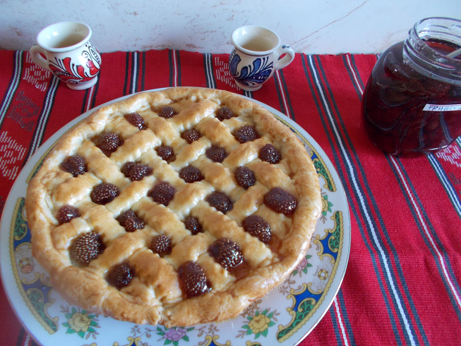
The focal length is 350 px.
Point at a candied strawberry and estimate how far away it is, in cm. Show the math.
Pixel: (193, 279)
Opposite edges: (184, 263), (201, 294)
Span in the image = sqrt((201 - 184)^2 + (294 - 263)^2) = 35 px
True span: about 2.5 cm
Distance = focal length * true span / span in the image = 350 * 2.5 / 35 = 25.0 cm
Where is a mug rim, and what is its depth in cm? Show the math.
Pixel: (63, 48)
Opposite edges: (36, 41), (91, 33)
Span in the image = sqrt((91 - 36)^2 + (41 - 33)^2) = 56 px
True span: about 5.7 cm
Distance = focal length * true span / span in the image = 350 * 5.7 / 56 = 35.6 cm
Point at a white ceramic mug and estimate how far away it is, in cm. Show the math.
Pixel: (68, 54)
Opposite edges: (42, 30), (96, 80)
Span in the image = sqrt((96 - 42)^2 + (80 - 30)^2) = 74 px
True span: about 8.1 cm
Distance = focal length * true span / span in the image = 350 * 8.1 / 74 = 38.3 cm
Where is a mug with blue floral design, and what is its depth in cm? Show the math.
Pixel: (256, 56)
Opposite edges: (238, 87), (271, 30)
Span in the image = sqrt((271 - 238)^2 + (87 - 30)^2) = 66 px
True span: about 7.5 cm
Distance = focal length * true span / span in the image = 350 * 7.5 / 66 = 39.8 cm
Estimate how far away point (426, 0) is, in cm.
44.9
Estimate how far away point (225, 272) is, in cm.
25.4
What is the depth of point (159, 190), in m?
0.286
